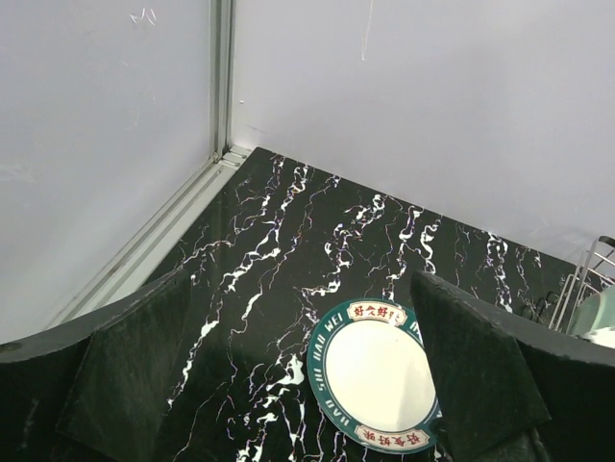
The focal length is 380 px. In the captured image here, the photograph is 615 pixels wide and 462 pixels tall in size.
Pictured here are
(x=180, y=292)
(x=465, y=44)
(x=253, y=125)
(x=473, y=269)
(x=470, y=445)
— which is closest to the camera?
(x=470, y=445)

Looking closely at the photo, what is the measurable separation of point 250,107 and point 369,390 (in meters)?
0.539

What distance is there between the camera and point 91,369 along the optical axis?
0.260 ft

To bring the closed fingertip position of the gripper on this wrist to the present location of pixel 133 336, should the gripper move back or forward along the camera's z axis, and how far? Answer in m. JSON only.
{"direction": "back", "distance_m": 0.051}

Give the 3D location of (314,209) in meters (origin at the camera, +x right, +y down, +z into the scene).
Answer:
(0.010, -0.045, 0.680)

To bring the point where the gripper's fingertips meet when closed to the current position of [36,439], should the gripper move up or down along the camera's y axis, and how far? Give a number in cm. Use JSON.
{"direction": "down", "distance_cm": 1.7}

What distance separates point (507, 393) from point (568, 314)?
2.227 ft

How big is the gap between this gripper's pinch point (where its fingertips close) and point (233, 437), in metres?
0.339

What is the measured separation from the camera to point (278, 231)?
2.053 feet

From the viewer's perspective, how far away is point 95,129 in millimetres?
440

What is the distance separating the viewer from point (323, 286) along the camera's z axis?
0.568m

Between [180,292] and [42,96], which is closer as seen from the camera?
[180,292]

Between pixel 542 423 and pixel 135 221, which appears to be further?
pixel 135 221

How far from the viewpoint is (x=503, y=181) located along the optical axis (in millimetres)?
649

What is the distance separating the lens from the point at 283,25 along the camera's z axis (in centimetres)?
59.3

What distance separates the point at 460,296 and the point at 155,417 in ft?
0.326

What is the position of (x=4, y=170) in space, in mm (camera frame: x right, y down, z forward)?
(-288, -60, 351)

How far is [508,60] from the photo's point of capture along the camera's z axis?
52.3 centimetres

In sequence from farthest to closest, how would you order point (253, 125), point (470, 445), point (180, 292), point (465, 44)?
1. point (253, 125)
2. point (465, 44)
3. point (180, 292)
4. point (470, 445)

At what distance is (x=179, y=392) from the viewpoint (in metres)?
0.429

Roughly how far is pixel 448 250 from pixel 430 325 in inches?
22.86

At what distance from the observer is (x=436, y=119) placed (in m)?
0.614

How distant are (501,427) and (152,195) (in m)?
0.624

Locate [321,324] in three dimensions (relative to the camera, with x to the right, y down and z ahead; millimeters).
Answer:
(17, 120, 498)

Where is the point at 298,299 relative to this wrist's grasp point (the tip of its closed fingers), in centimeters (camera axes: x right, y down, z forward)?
(-1.3, 7.5, 39.4)

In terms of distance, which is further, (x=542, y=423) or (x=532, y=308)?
(x=532, y=308)

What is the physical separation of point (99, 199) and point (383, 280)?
42.8cm
